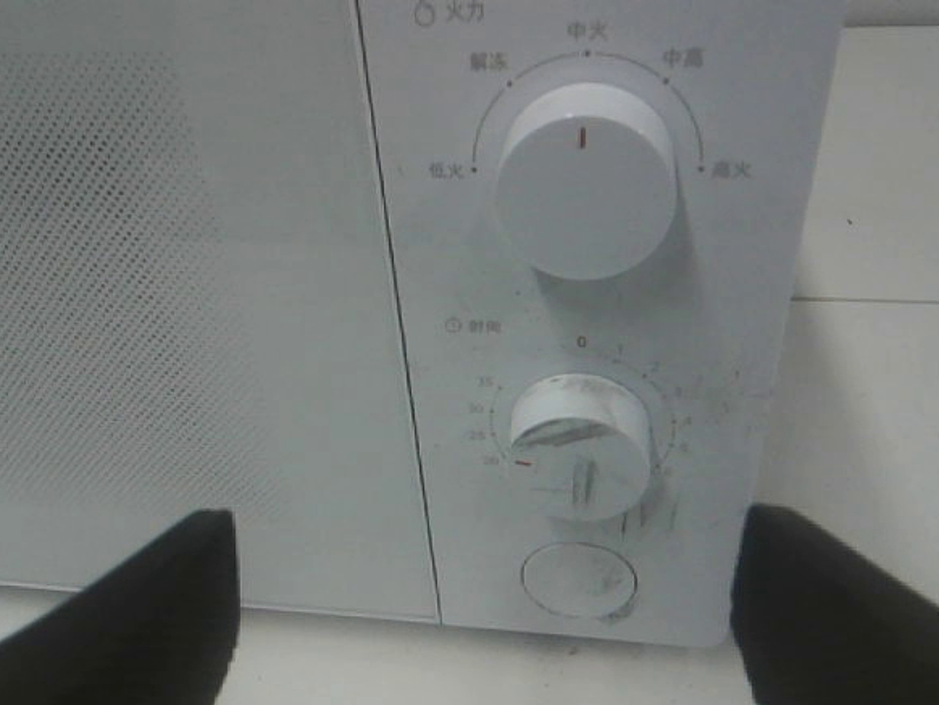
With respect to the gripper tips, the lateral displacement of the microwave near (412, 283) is 1.6 cm left.
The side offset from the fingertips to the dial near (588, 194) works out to 2.1 cm right.
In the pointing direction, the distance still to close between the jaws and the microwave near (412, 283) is 8.9 cm.
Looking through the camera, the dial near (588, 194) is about 15.9 cm away.
